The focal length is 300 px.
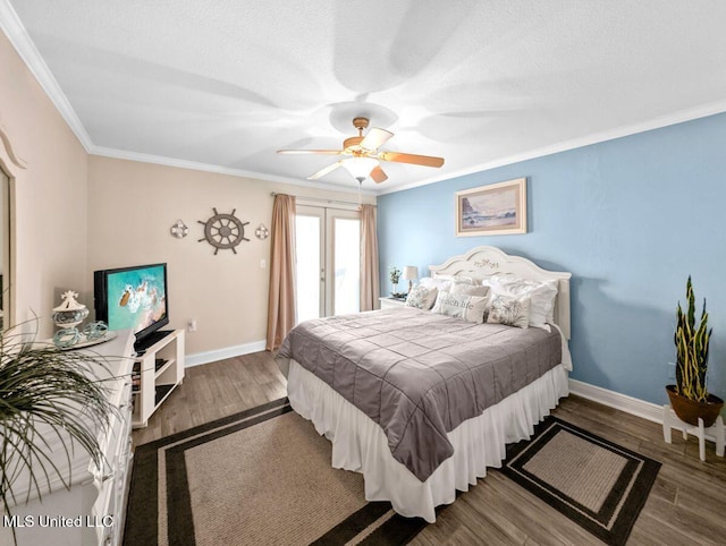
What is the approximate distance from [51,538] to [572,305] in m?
3.78

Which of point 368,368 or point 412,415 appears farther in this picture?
point 368,368

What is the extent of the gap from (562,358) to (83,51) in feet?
14.0

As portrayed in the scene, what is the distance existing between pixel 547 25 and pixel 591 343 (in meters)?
2.77

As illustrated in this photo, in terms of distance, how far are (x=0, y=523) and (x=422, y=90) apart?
262 cm

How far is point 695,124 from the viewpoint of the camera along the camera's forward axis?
7.77 ft

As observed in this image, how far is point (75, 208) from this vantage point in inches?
108

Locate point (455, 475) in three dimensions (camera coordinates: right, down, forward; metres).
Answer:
(0.55, 1.21, 1.80)

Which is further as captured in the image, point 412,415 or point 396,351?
point 396,351

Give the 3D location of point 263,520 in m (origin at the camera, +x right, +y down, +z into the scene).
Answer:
(-0.55, 1.37, 1.66)

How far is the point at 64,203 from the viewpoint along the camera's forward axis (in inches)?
95.7

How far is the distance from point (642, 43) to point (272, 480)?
3.33 metres

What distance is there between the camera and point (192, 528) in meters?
1.61

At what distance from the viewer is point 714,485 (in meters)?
1.88

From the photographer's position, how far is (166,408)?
2.78m

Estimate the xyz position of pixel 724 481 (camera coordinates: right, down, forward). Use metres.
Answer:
(2.28, 1.32, 1.90)

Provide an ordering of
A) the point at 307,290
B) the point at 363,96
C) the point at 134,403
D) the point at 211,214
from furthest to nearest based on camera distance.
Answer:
the point at 307,290 → the point at 211,214 → the point at 134,403 → the point at 363,96

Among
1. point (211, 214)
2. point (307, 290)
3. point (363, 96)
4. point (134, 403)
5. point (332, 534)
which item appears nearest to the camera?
point (332, 534)

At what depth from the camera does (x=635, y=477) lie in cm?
195

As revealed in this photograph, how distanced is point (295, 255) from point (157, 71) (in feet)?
9.19

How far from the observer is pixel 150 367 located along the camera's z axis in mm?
2527

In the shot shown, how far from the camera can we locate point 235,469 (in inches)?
80.0

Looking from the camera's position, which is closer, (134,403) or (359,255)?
(134,403)
